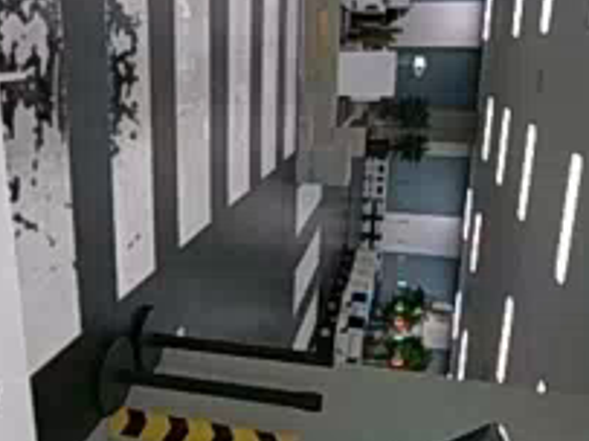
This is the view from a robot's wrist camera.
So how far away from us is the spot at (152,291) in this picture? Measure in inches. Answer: About 118 inches.
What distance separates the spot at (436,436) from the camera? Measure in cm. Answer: Looks like 269 centimetres.
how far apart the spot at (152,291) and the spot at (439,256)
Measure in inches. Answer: Close to 499 inches.
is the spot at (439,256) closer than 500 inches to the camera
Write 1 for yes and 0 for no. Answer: 0
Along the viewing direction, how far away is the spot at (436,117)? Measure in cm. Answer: Around 1455 centimetres.
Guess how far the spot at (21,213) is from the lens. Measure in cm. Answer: I'd estimate 188 centimetres.
